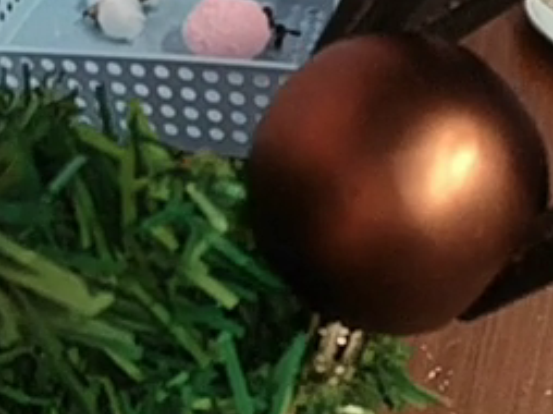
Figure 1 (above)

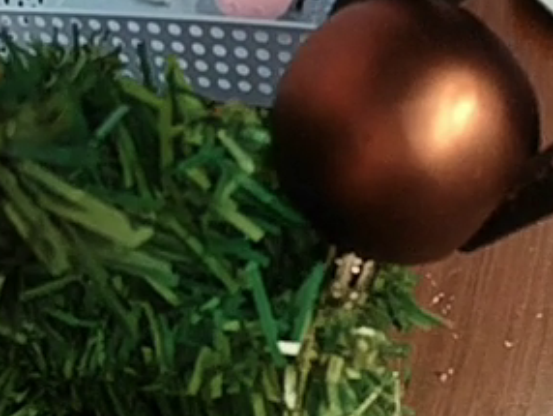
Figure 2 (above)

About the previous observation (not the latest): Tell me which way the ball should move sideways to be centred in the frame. left
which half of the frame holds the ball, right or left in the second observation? right
